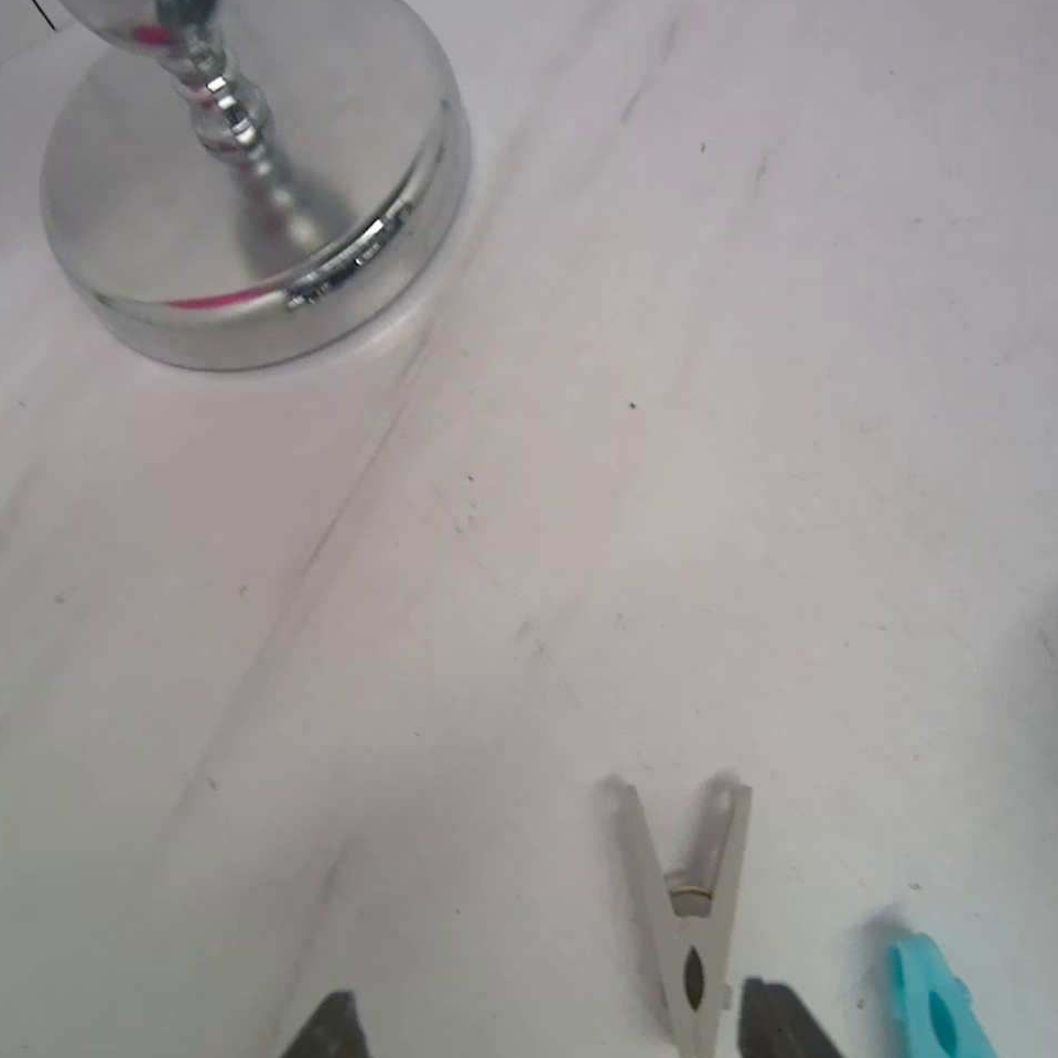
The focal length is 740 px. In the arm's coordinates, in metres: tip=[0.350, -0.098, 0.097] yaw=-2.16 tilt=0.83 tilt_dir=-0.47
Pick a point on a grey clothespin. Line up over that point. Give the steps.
Grey clothespin: pixel (689, 917)
Where the gripper would land: (574, 956)
Gap right in the image: about 0.027 m
Gap up in the image: about 0.008 m
Image right, in the arm's axes = (cos(yaw), sin(yaw)) = (cos(-2.16), sin(-2.16)) = (-0.556, -0.831)
Image up, in the arm's axes = (-sin(yaw), cos(yaw)) = (0.831, -0.556)
Move = gap right * image right + gap up * image up = 0.027 * (-0.556, -0.831) + 0.008 * (0.831, -0.556) = (-0.008, -0.027) m
Target = tip + move = (0.350, -0.098) + (-0.008, -0.027) = (0.342, -0.125) m
Distance to move = sqrt((-0.008)^2 + (-0.027)^2) = 0.028 m
Lined up to begin with (within 0.02 m)? 0.028 >= 0.02, so no
